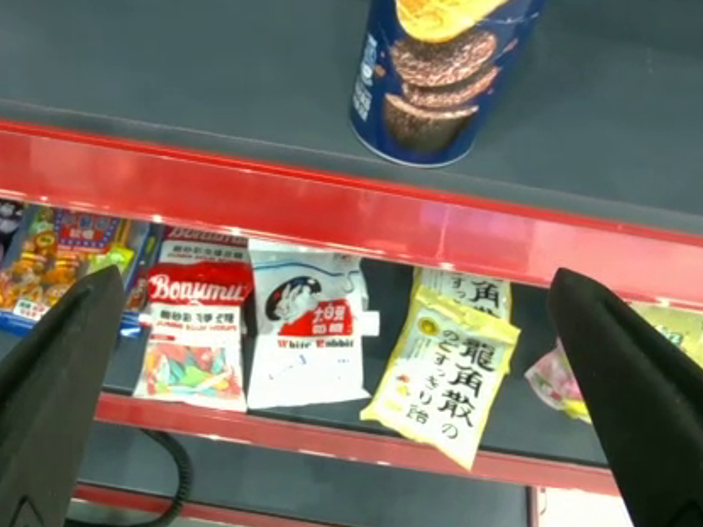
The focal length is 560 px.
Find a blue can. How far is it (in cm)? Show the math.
Position in the image: (439, 77)
Opposite edges: (362, 60), (496, 86)
Apparent span = sqrt((496 - 362)**2 + (86 - 60)**2) = 136 px
Physical span ~ 5.7 cm
Depth = focal length * physical span / apparent span = 560 * 5.7 / 136 = 23.5 cm
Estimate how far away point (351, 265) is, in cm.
68.4
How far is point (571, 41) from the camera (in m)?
0.327
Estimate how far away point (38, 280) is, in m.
0.657
